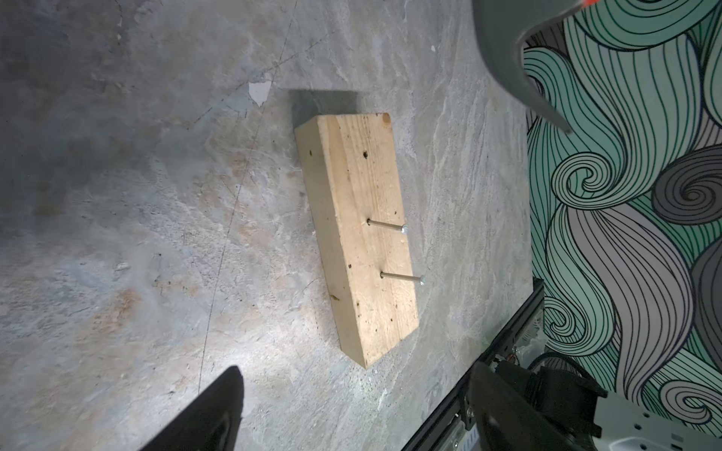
(1) Which is the more faraway one, the wooden block seen at (347, 152) or the nail seen at (397, 227)?
Solution: The farther one is the nail.
(2) will need to grip the wooden block seen at (347, 152), how wide is it
(in cm)
Solution: Around 7.7 centimeters, I'd say.
(3) How long does the wooden block seen at (347, 152) measure from end to end? (in cm)
Solution: around 19.8 centimeters
